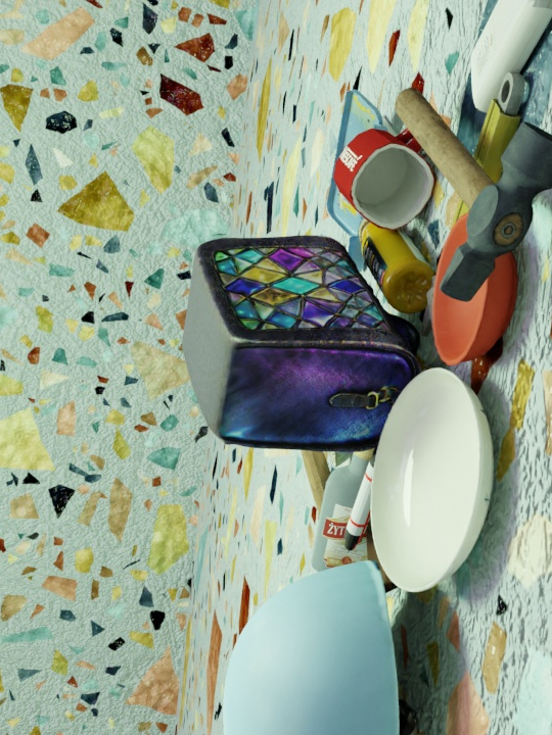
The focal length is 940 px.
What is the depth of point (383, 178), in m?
0.932
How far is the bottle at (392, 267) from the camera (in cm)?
96.9
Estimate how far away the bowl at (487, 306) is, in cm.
74.7
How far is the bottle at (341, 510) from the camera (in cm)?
96.7
